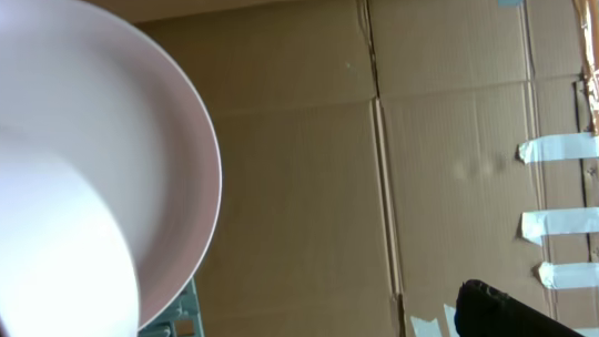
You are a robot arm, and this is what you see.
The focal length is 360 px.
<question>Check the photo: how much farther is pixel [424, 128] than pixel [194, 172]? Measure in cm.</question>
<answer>Approximately 47.8 cm.</answer>
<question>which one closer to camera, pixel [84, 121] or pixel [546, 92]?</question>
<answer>Pixel [84, 121].</answer>
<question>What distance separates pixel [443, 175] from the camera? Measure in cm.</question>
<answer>Approximately 68.8 cm.</answer>
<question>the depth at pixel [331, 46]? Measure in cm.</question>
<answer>Approximately 66.0 cm.</answer>
